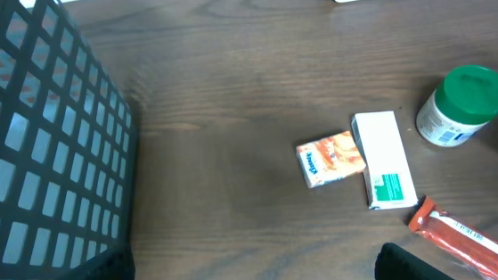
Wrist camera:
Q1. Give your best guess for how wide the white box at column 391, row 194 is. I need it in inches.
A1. About 1.9 in, judging by the image.

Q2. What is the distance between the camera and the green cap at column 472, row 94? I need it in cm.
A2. The green cap at column 472, row 94 sits about 31.3 cm away.

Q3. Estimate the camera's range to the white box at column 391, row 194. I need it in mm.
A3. About 340 mm.

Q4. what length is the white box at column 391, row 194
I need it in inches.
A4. around 4.9 in

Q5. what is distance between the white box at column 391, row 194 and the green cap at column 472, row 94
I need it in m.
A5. I get 0.139 m.

